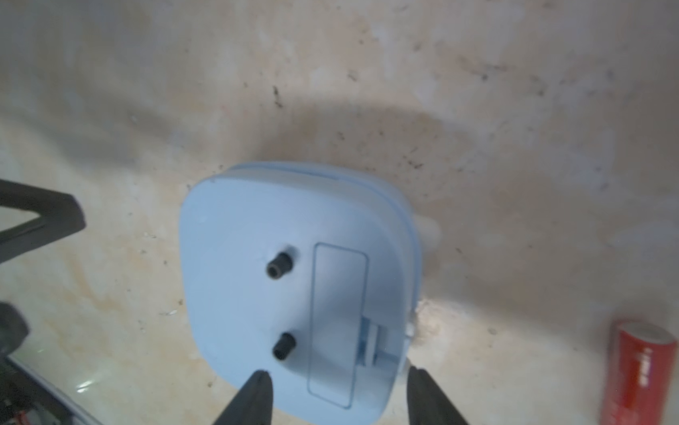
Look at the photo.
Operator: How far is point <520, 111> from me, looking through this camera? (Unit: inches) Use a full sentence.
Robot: The distance from the camera to point <520, 111> is 3.5 inches.
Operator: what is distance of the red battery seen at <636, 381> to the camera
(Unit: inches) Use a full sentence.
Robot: The red battery seen at <636, 381> sits 3.4 inches from the camera.
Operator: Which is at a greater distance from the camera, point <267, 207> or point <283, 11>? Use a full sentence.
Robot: Of point <267, 207> and point <283, 11>, the camera is farther from point <283, 11>.
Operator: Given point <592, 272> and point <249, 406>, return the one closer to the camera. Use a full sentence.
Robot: Of point <592, 272> and point <249, 406>, the camera is closer to point <249, 406>.
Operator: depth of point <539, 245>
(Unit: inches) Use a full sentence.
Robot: The z-distance from the camera to point <539, 245> is 3.8 inches.
